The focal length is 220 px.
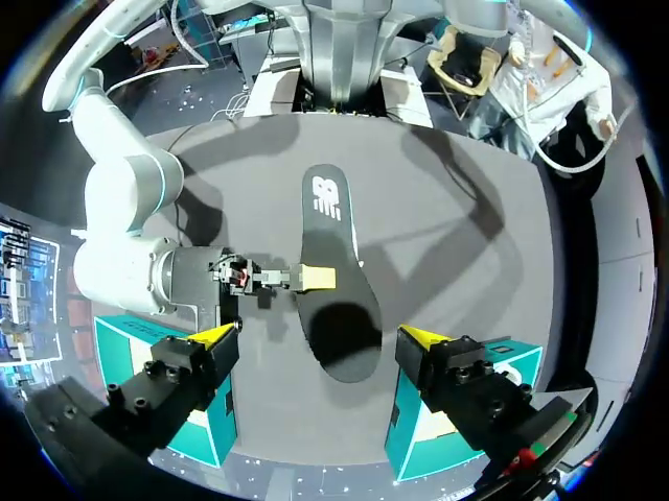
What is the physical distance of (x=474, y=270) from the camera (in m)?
0.47

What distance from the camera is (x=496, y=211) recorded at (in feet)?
1.64

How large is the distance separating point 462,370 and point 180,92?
8.950 ft

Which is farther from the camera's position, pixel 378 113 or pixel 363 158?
pixel 378 113

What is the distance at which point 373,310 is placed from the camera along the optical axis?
0.759 ft

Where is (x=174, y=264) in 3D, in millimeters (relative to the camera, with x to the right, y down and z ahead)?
(-163, 16, 196)

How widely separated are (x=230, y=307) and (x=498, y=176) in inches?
30.23

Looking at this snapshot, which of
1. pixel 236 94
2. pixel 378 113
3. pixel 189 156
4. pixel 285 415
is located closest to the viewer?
pixel 285 415

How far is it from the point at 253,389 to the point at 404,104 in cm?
117.3

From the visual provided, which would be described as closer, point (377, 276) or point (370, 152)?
point (377, 276)

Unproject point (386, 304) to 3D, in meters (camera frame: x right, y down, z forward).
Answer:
(0.129, 0.119, 0.462)

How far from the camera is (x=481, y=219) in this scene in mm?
494

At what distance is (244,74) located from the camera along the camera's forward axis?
3.110 feet

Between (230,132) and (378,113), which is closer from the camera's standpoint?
(230,132)

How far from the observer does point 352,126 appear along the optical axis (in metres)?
0.53

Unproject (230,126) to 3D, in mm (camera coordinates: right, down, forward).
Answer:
(-281, -358, 528)

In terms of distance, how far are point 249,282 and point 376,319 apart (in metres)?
0.14

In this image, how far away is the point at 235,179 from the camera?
0.50 metres

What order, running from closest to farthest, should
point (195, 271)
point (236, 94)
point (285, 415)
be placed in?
point (195, 271)
point (285, 415)
point (236, 94)

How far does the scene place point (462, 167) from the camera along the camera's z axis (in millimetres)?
516

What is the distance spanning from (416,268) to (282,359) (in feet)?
1.19

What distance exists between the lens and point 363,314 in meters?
0.23

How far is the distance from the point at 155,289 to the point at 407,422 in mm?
487
